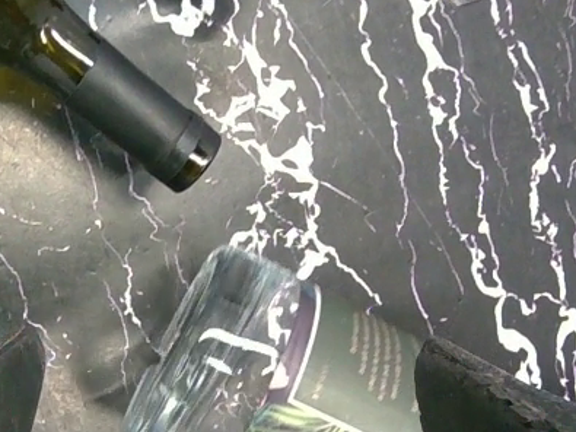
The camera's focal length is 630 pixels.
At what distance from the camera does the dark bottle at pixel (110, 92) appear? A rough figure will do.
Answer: 221 mm.
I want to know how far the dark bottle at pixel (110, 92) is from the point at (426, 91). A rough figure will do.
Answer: 188 mm.
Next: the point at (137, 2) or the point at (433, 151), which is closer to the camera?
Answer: The point at (137, 2).
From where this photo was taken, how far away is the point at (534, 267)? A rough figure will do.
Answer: 384 mm.
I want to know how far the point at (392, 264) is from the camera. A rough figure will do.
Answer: 339 mm.
